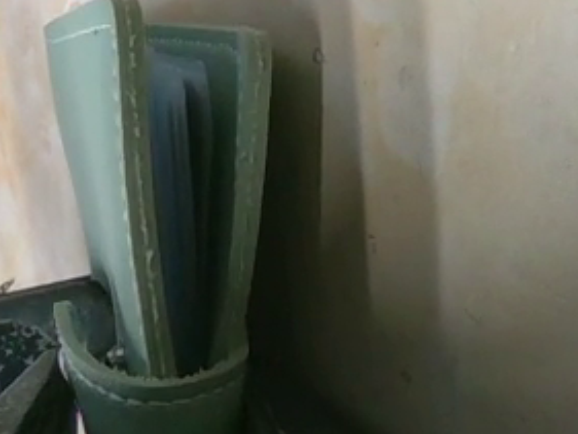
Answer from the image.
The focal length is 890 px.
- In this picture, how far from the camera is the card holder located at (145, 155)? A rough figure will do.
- Estimated at 4 inches.
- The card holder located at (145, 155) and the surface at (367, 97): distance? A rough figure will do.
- Estimated: 1 inch.
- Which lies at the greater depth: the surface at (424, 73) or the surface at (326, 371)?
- I'd go with the surface at (326, 371).
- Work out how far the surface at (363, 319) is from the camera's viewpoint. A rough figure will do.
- About 5 inches.
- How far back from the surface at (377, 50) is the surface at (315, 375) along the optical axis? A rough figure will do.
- It's 1 inch farther away.
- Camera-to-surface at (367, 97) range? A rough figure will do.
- I'd estimate 4 inches.
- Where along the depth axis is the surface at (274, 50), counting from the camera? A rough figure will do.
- About 5 inches from the camera.
